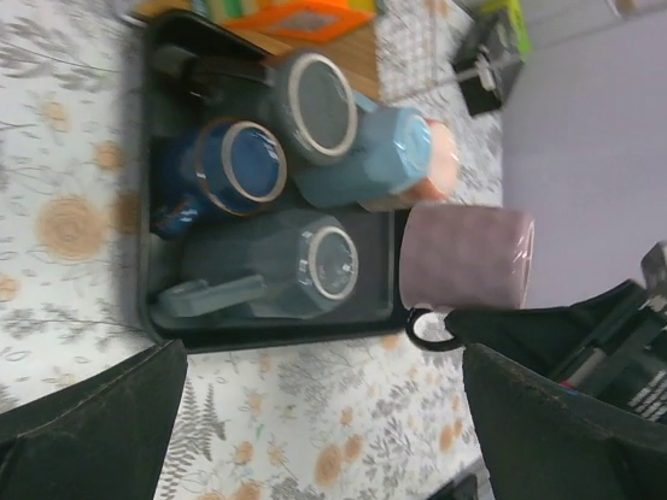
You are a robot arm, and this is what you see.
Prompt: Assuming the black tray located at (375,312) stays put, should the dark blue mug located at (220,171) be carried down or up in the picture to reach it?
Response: Down.

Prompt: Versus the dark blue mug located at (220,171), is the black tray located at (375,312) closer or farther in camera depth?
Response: Farther.

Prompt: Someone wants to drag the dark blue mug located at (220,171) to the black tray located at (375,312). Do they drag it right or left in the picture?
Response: Right.

